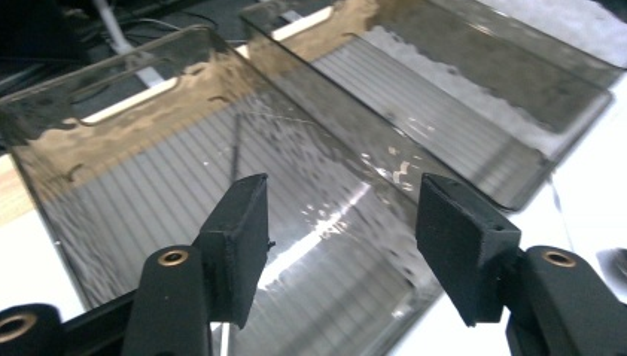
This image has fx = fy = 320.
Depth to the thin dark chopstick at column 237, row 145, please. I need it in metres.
0.287 m.
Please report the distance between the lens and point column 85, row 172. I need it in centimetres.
Approximately 26.4 cm.
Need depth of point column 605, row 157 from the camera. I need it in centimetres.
It's 30.0 cm away.
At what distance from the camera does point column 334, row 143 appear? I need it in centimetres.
I'd say 20.5 cm.
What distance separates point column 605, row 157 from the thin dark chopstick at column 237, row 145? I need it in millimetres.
Estimated: 342 mm.
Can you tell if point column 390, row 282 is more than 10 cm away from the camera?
yes
